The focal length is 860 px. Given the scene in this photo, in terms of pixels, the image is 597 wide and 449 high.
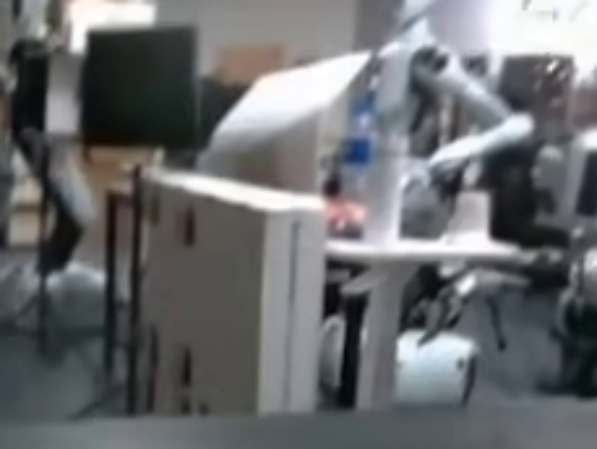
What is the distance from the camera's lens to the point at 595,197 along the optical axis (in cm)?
226.9

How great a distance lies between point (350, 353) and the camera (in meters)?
2.651

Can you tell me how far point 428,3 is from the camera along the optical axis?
3213 mm

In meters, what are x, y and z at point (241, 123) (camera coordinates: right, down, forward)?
(-0.207, -0.336, 3.003)

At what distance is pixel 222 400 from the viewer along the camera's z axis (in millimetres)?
1603

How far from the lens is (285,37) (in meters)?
7.402

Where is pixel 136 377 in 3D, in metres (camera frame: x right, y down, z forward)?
(-0.450, 0.426, 2.350)

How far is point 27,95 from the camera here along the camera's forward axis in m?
3.134

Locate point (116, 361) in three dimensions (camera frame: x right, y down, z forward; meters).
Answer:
(-0.743, 0.558, 3.426)

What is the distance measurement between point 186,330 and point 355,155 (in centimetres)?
48.2

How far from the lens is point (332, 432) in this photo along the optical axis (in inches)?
26.50

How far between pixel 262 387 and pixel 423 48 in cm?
187.7

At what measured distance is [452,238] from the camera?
1686 millimetres

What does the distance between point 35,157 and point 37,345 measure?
0.798m

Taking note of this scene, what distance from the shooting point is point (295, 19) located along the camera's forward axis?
7393 millimetres
